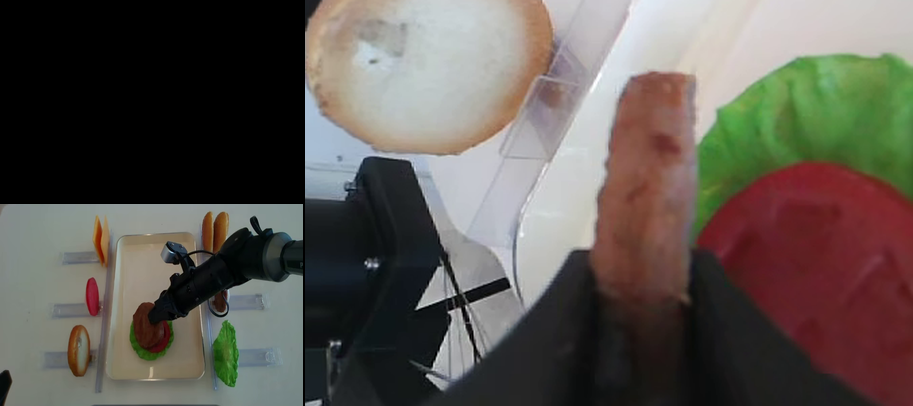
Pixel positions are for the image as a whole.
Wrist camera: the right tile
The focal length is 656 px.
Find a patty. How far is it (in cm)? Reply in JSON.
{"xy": [645, 181], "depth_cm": 10.4}
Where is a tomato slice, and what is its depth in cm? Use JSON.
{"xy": [841, 288], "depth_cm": 14.7}
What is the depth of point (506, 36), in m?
0.279
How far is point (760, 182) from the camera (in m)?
0.170
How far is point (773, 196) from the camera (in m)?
0.166
